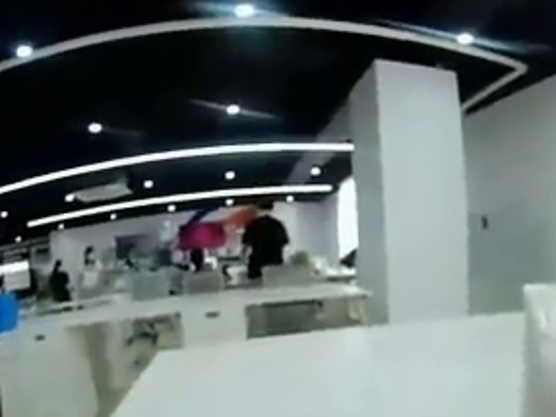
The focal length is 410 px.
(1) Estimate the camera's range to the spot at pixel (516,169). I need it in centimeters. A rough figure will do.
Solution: ~302cm.
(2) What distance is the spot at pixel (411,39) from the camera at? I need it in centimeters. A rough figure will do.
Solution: ~266cm.
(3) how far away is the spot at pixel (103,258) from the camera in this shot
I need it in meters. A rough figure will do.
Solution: ~5.37m.
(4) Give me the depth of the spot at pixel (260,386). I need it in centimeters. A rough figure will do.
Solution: ~67cm.
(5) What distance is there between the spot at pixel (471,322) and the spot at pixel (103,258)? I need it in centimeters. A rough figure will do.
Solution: ~525cm.
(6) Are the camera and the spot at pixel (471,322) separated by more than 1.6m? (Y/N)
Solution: N.
